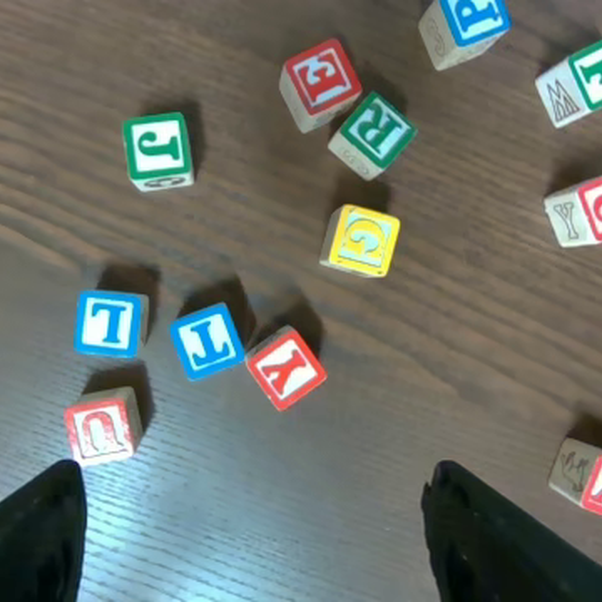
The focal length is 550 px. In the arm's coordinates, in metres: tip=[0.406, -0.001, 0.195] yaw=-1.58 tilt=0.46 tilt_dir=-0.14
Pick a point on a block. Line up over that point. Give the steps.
Block: at (320, 86)
Where the gripper would land: (226, 368)
Gap right in the image: about 0.044 m
Gap up in the image: about 0.137 m
Image right, in the arm's axes = (cos(yaw), sin(yaw)) = (cos(-1.58), sin(-1.58)) = (-0.009, -1.000)
Image up, in the arm's axes = (-sin(yaw), cos(yaw)) = (1.000, -0.009)
Move = gap right * image right + gap up * image up = 0.044 * (-0.009, -1.000) + 0.137 * (1.000, -0.009) = (0.137, -0.045) m
Goal = tip + move = (0.406, -0.001) + (0.137, -0.045) = (0.543, -0.046) m
Length of the move = sqrt(0.137^2 + (-0.045)^2) = 0.144 m
Already lined up (within 0.02 m)? 0.144 >= 0.02, so no
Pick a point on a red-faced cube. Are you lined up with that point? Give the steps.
Red-faced cube: at (286, 368)
Where the gripper would land: (226, 368)
Gap right in the image: about 0.029 m
Gap up in the image: about -0.001 m
Image right, in the arm's axes = (cos(yaw), sin(yaw)) = (cos(-1.58), sin(-1.58)) = (-0.009, -1.000)
Image up, in the arm's axes = (-sin(yaw), cos(yaw)) = (1.000, -0.009)
Move = gap right * image right + gap up * image up = 0.029 * (-0.009, -1.000) + (-0.001) * (1.000, -0.009) = (-0.001, -0.029) m
Goal = tip + move = (0.406, -0.001) + (-0.001, -0.029) = (0.405, -0.030) m
Length of the move = sqrt((-0.001)^2 + (-0.029)^2) = 0.029 m
Lined up (within 0.02 m)? 0.029 >= 0.02, so no
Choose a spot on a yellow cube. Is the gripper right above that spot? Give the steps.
Yellow cube: at (365, 231)
Where the gripper would land: (226, 368)
Gap right in the image: about 0.067 m
Gap up in the image: about 0.068 m
Image right, in the arm's axes = (cos(yaw), sin(yaw)) = (cos(-1.58), sin(-1.58)) = (-0.009, -1.000)
Image up, in the arm's axes = (-sin(yaw), cos(yaw)) = (1.000, -0.009)
Move = gap right * image right + gap up * image up = 0.067 * (-0.009, -1.000) + 0.068 * (1.000, -0.009) = (0.067, -0.068) m
Goal = tip + move = (0.406, -0.001) + (0.067, -0.068) = (0.473, -0.069) m
Length of the move = sqrt(0.067^2 + (-0.068)^2) = 0.095 m
Lined up (within 0.02 m)? 0.095 >= 0.02, so no
